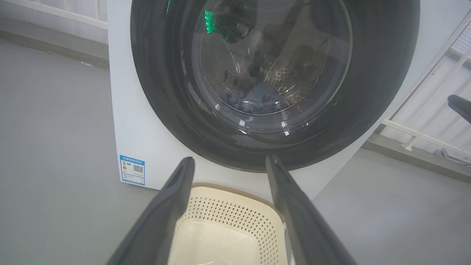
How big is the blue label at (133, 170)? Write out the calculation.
True size ≈ 7.5 cm
Endpoints: (120, 170), (145, 170)
Apparent size = 145 - 120 = 25 px
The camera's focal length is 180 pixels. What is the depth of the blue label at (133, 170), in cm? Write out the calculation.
Depth = focal length * true size / apparent size = 180 * 7.5 / 25 = 54.0 cm
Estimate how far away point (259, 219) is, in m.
0.531
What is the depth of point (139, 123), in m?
0.419
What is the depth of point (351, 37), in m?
0.303
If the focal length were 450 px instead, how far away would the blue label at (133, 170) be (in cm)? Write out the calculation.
Depth = focal length * true size / apparent size = 450 * 7.5 / 25 = 135.0 cm
